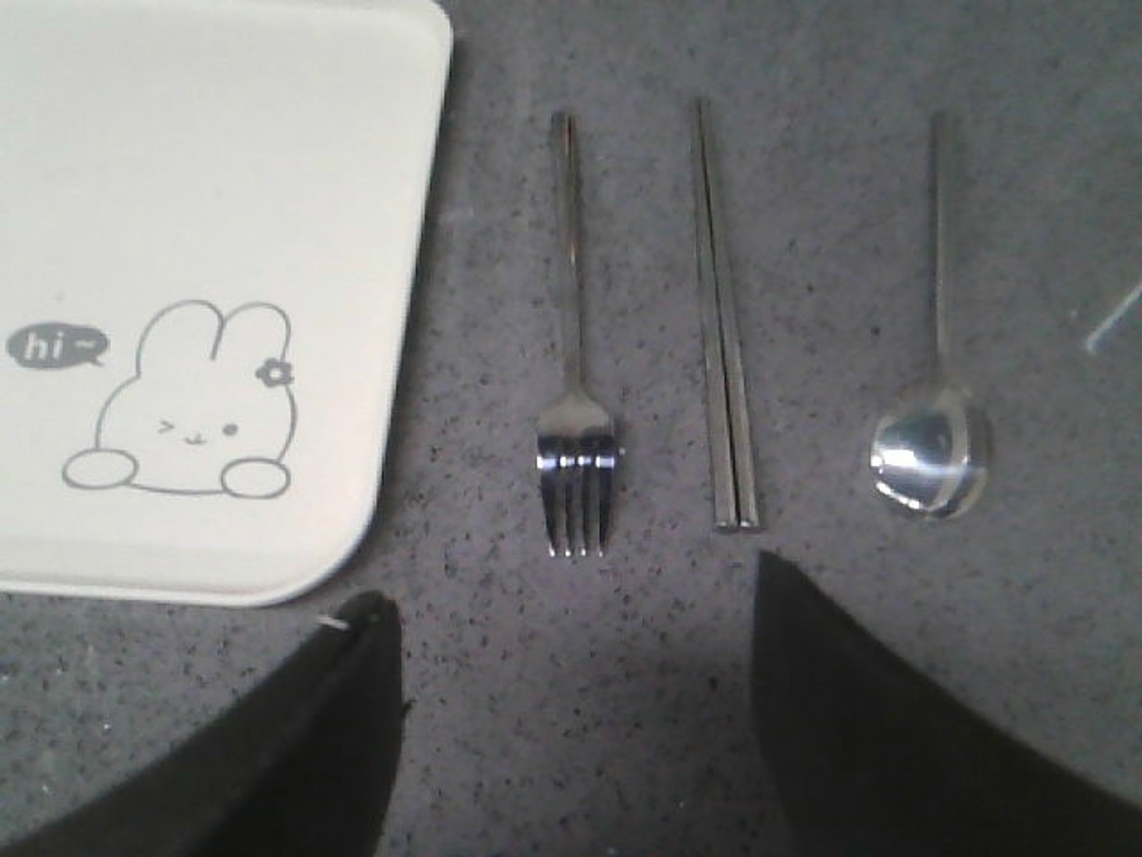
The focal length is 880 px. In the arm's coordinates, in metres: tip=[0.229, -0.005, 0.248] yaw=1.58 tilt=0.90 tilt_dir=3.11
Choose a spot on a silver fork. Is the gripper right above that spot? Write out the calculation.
Silver fork: pixel (577, 459)
Going straight down, the gripper lands at: (566, 797)
Error right in the image ≈ 0.005 m
Error up in the image ≈ 0.096 m
Image right, in the arm's axes = (cos(yaw), sin(yaw)) = (cos(1.58), sin(1.58)) = (-0.009, 1.000)
Image up, in the arm's axes = (-sin(yaw), cos(yaw)) = (-1.000, -0.009)
Move = error right × image right + error up × image up = 0.005 × (-0.009, 1.000) + 0.096 × (-1.000, -0.009) = (-0.096, 0.004) m
Target = tip + move = (0.229, -0.005) + (-0.096, 0.004) = (0.133, -0.001) m
Length of the move = √((-0.096)² + 0.004²) = 0.096 m
Lined up (within 0.02 m)? 0.096 ≥ 0.02, so no
